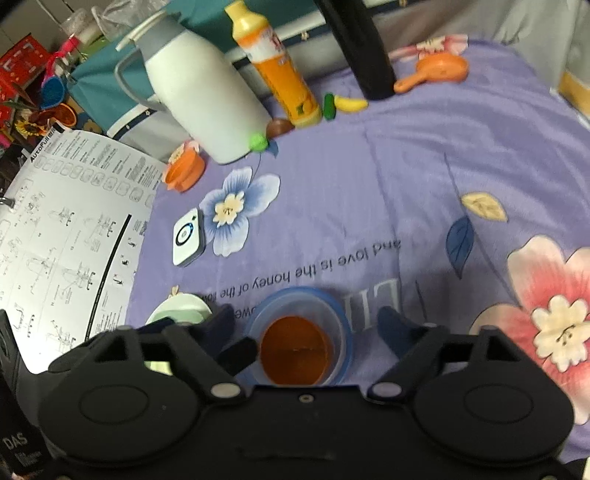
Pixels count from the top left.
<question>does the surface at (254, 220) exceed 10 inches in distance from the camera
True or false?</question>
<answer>True</answer>
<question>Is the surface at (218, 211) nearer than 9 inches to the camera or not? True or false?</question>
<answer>False</answer>
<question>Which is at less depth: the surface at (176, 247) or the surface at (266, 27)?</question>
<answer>surface at (266, 27)</answer>
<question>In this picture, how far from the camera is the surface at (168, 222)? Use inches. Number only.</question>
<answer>19.7</answer>
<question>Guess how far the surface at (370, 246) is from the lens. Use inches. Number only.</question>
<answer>10.8</answer>
